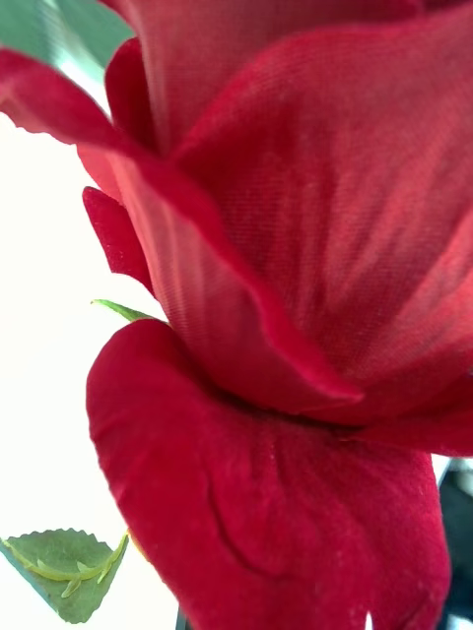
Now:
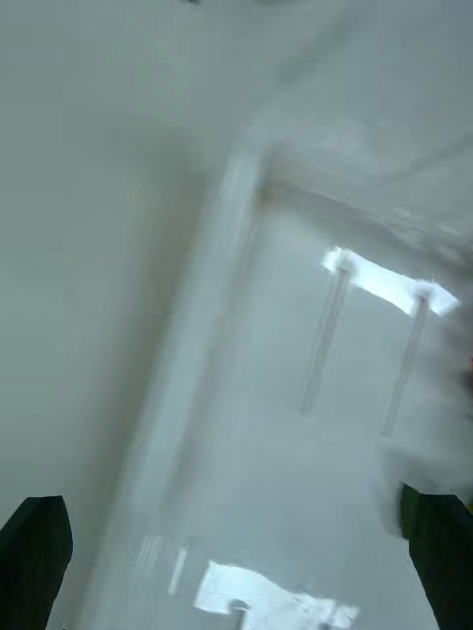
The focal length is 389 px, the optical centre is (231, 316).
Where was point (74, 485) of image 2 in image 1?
out of view
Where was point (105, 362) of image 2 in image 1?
out of view
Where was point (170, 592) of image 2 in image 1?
out of view
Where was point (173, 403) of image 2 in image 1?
out of view
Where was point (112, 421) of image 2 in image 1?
out of view
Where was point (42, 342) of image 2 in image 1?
out of view
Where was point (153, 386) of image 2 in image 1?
out of view
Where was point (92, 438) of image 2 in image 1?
out of view
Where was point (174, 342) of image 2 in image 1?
out of view
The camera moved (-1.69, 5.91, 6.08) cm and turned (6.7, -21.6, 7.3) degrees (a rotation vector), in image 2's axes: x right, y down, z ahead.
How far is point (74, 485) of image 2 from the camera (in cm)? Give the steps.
Same point in image 1: out of view, so can't triangulate
Depth by eye ≈ 18.2 cm
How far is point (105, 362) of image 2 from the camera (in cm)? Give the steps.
Same point in image 1: out of view, so can't triangulate
Depth by eye ≈ 18.2 cm
